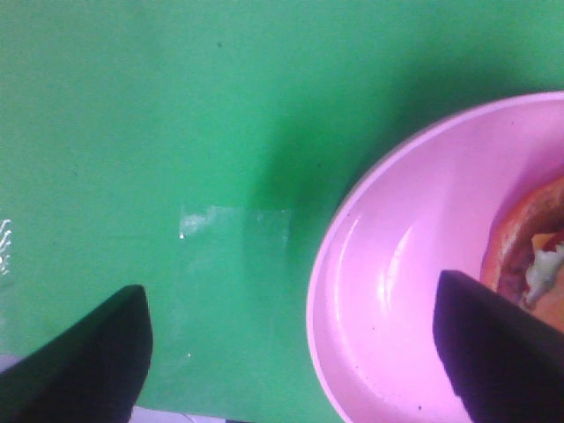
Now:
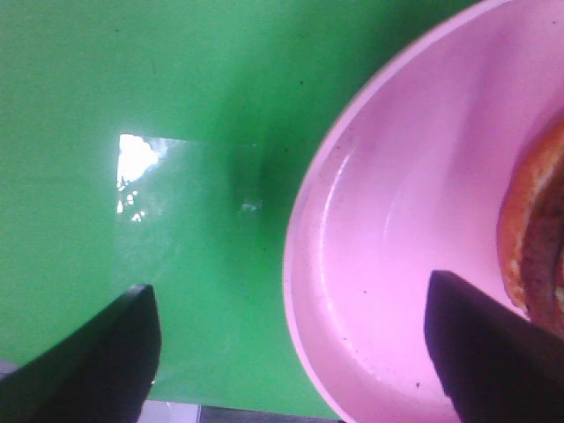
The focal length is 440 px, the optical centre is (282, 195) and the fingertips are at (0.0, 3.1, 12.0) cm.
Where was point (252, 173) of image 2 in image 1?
[281, 233]
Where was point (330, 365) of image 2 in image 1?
[344, 388]
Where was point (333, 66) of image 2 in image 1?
[343, 154]
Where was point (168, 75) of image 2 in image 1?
[219, 159]
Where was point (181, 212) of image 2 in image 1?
[225, 264]
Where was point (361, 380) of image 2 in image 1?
[371, 402]
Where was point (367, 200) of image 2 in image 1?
[373, 254]
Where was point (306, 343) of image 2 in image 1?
[324, 368]
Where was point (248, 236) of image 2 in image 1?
[278, 283]
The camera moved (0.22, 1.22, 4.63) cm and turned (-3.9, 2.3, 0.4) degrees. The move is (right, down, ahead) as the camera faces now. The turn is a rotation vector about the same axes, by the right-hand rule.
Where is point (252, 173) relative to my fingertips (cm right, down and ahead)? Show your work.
Same point in image 1: (281, 233)
Lens distortion: small
Without the rotation = (281, 233) rotated by (3.9, -2.3, -0.4) degrees = (264, 203)
Shift in y = 203 - 173 = 30 px
Pixels from centre = 203 - 195 = 8 px
Depth = (focal length * move down - pixels from centre * move ahead) / shift = (440 * 1.22 - 8 * 4.63) / 30 = (536.8 - 37.04) / 30 = 499.76 / 30 = 16.7 cm
Right of the camera = (x - centre x) * depth / focal length = (252 - 282) * 16.7 / 440 = -1.1 cm
Down from the camera = (y - centre y) * depth / focal length = (173 - 195) * 16.7 / 440 = -0.8 cm
From the fingertips = (right, down, depth) - fingertips = (-1.1, -0.8, 16.7) - (0.0, 3.1, 12.0) = (-1.1, -3.9, 4.7) cm
Between the fingers? no
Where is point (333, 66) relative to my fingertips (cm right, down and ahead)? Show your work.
Same point in image 1: (343, 154)
Lens distortion: small
Without the rotation = (343, 154) rotated by (3.9, -2.3, -0.4) degrees = (325, 123)
Shift in y = 123 - 66 = 57 px
Pixels from centre = 123 - 195 = -72 px
Depth = (focal length * move down - pixels from centre * move ahead) / shift = (440 * 1.22 - (-72) * 4.63) / 57 = (536.8 - (-333.36)) / 57 = 870.16 / 57 = 15.3 cm
Right of the camera = (x - centre x) * depth / focal length = (333 - 282) * 15.3 / 440 = 1.8 cm
Down from the camera = (y - centre y) * depth / focal length = (66 - 195) * 15.3 / 440 = -4.5 cm
From the fingertips = (right, down, depth) - fingertips = (1.8, -4.5, 15.3) - (0.0, 3.1, 12.0) = (1.8, -7.6, 3.3) cm
Between the fingers? no
